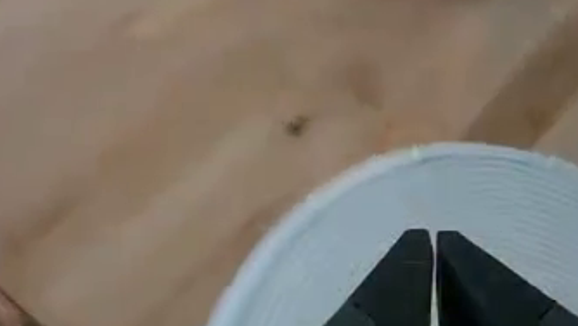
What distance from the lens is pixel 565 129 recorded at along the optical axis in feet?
1.24

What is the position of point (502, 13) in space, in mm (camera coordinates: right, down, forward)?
(157, -111, 393)

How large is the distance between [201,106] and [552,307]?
26.5cm

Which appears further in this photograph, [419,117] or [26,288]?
[419,117]

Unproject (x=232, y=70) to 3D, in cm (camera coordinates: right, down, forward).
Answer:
(-3.0, -5.3, 32.7)

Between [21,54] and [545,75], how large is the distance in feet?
1.08

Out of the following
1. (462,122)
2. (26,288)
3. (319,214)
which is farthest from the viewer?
(462,122)

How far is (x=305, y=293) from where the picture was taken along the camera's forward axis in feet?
0.97

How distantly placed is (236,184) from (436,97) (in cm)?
14.3

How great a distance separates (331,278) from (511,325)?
239mm

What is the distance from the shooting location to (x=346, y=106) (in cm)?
33.8

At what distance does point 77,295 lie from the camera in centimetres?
27.6

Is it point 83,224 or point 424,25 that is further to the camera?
point 424,25

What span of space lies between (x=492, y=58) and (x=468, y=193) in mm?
105

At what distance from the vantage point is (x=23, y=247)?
0.28 m

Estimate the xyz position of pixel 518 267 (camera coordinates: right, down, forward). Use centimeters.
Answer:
(14.2, 6.5, 33.1)

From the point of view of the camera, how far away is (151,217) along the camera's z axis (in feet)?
0.96

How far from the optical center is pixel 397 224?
321 millimetres

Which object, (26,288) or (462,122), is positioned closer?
(26,288)

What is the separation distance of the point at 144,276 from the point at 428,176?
6.68 inches

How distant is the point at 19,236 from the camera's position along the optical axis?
0.28 m

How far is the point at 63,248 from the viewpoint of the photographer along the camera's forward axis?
0.28 metres

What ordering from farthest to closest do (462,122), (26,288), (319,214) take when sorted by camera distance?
(462,122) > (319,214) > (26,288)
